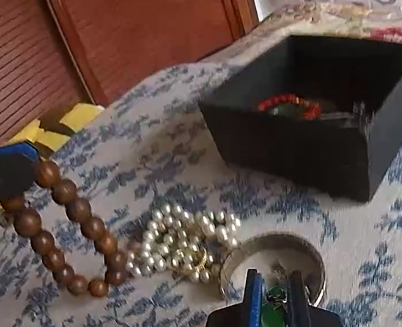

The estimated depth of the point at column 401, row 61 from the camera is 23.4 cm.
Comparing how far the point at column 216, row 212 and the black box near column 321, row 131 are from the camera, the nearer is the black box near column 321, row 131.
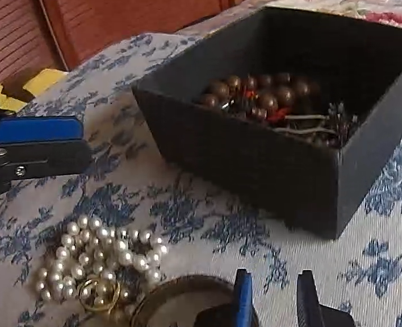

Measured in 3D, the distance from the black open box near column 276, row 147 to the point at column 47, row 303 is 14.8 cm.
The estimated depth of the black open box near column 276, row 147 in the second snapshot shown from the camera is 13.5 cm.
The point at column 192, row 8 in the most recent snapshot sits 121.4 cm from the camera.
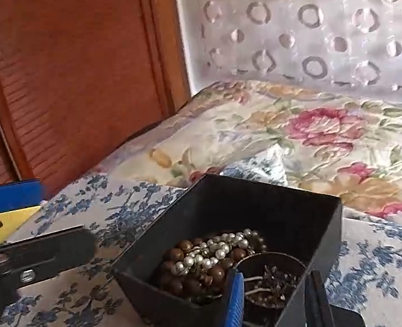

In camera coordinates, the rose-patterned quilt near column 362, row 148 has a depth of 95.5 cm.
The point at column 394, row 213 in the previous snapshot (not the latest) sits 15.2 cm from the camera.
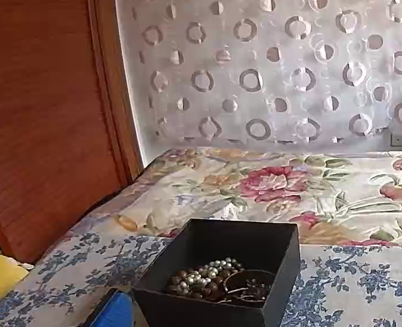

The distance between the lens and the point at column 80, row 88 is 131.4 cm.
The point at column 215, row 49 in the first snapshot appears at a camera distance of 134.8 cm.
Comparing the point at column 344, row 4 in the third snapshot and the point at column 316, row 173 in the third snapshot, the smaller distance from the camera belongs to the point at column 316, row 173 in the third snapshot.
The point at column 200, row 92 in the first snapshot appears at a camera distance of 40.2 cm.
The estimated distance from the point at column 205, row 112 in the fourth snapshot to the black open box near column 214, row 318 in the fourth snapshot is 212.4 cm.
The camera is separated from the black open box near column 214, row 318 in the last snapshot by 26.9 cm.
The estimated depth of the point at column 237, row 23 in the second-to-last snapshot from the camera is 211.4 cm.
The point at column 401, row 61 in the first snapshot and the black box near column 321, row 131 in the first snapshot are 11.9 cm apart.
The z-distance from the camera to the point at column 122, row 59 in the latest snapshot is 240.5 cm.
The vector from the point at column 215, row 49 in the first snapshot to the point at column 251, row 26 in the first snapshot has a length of 36.4 cm.
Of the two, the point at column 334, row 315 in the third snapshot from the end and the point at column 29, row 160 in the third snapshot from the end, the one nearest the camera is the point at column 334, row 315 in the third snapshot from the end.
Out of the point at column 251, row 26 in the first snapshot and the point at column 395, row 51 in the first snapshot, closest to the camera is the point at column 395, row 51 in the first snapshot.
